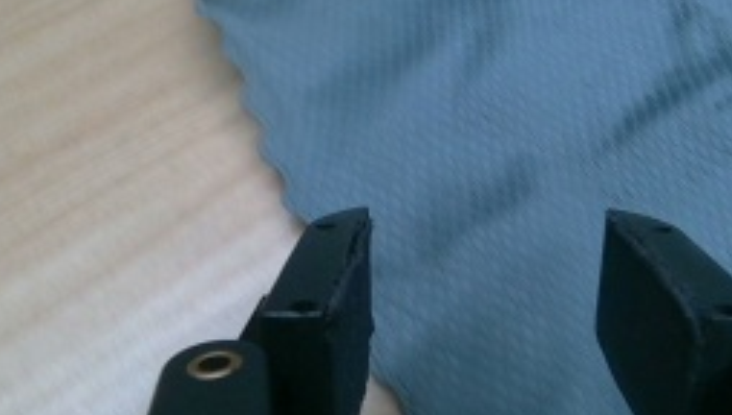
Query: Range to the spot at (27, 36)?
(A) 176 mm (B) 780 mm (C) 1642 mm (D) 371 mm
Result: (A) 176 mm
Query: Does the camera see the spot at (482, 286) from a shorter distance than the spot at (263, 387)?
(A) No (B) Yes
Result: (A) No
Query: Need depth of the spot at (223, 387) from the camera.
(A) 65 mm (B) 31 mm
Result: (A) 65 mm
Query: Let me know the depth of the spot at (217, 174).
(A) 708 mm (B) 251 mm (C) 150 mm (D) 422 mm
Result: (C) 150 mm
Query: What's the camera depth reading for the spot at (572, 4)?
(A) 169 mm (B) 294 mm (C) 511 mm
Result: (A) 169 mm
